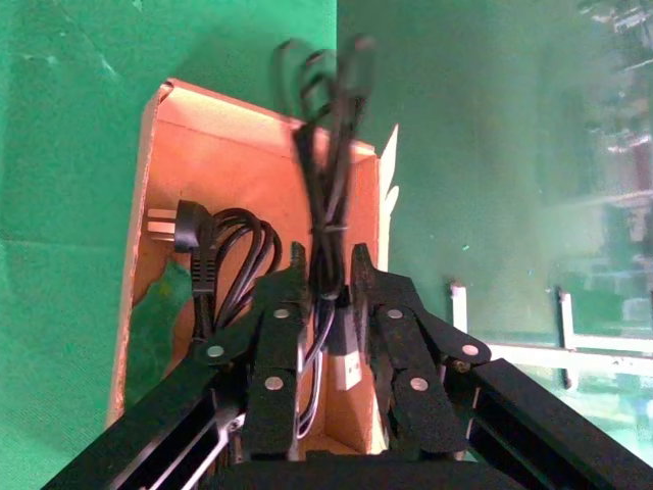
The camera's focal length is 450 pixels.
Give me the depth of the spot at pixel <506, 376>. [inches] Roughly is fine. 4
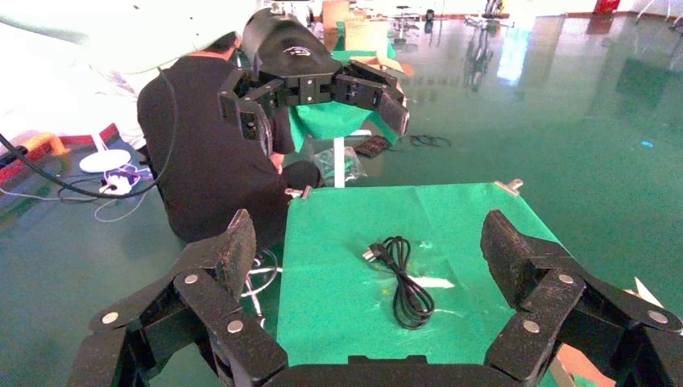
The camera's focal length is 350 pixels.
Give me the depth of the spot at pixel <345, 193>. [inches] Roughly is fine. 37
